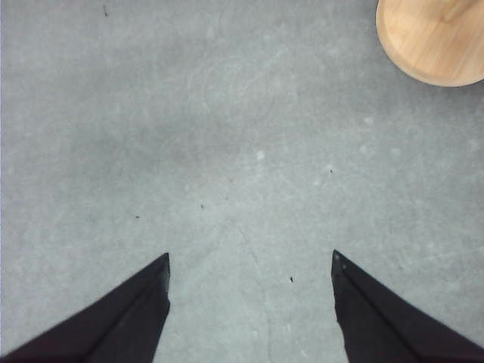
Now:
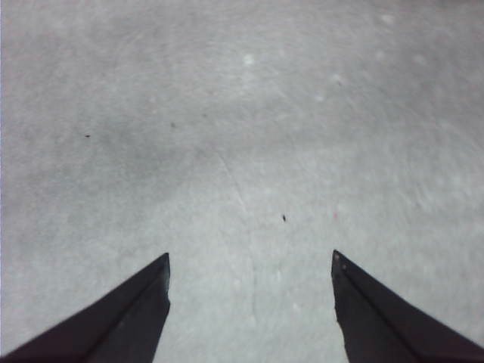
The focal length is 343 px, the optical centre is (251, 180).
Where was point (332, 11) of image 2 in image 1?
[324, 115]
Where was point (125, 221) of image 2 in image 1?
hidden
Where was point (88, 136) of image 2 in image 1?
[138, 217]
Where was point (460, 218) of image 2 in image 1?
[436, 278]
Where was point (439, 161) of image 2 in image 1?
[415, 231]
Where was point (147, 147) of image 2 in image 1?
[183, 224]
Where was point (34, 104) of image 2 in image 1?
[97, 193]
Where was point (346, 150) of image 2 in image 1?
[339, 223]
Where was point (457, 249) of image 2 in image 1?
[434, 304]
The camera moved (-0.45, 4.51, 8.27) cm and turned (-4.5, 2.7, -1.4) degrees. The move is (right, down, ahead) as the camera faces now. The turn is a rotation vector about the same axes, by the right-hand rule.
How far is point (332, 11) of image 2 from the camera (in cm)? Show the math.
Match in image 1: (324, 115)
Lens distortion: small
Corrected for the turn = (324, 115) rotated by (4.5, -2.7, 1.4) degrees = (310, 89)
Disparity in y = 89 - 11 = 78 px
Pixels from centre = 89 - 180 = -91 px
Depth = (focal length × move down - pixels from centre × move ahead) / disparity = (343 × 4.51 - (-91) × 8.27) / 78 = (1546.93 - (-752.57)) / 78 = 2299.5 / 78 = 29.5 cm
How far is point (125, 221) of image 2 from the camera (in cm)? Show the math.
Match in image 1: hidden, so can't triangulate
Depth ≈ 29.3 cm
